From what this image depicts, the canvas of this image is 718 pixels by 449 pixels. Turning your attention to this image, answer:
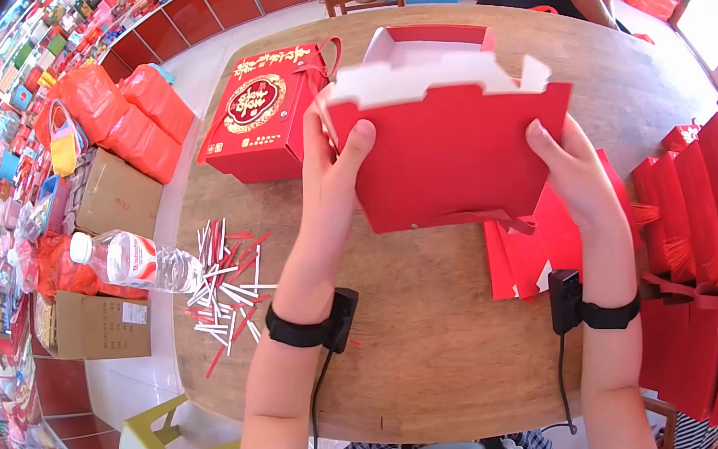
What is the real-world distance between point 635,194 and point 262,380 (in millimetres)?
588

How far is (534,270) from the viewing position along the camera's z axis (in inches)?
12.29

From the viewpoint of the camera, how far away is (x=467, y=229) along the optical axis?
359 millimetres

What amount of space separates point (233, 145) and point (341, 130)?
0.636 ft

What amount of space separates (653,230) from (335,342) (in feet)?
1.541

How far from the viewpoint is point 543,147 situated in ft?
0.580

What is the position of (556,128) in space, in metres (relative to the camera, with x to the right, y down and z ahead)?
(0.145, -0.075, 0.175)

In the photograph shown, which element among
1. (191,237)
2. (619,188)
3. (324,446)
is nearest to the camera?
(619,188)

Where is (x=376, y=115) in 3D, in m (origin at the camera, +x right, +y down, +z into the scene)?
(0.011, -0.074, 0.191)

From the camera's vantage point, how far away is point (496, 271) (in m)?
0.323

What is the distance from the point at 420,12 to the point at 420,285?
21.80 inches

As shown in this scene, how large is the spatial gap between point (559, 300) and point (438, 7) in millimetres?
610

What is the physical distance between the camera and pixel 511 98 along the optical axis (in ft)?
0.539

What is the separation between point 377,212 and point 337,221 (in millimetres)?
81

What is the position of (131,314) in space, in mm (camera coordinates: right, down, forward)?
(-1235, 449, 1169)

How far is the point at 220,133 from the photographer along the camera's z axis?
33.9 centimetres

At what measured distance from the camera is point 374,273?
1.193 ft

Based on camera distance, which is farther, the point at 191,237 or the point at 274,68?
the point at 191,237

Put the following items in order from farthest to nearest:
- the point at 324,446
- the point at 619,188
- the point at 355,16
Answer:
the point at 324,446 → the point at 355,16 → the point at 619,188

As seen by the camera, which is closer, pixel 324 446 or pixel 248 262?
pixel 248 262

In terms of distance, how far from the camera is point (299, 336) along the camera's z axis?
9.95 inches

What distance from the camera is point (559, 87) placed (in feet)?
0.499
